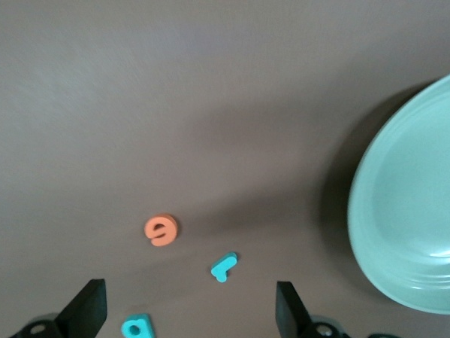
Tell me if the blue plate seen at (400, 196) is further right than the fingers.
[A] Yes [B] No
[A] Yes
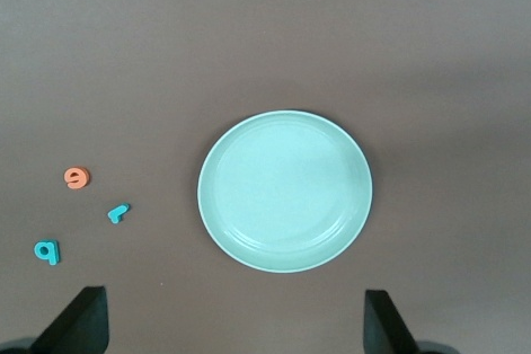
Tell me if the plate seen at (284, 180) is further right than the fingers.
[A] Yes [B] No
[A] Yes
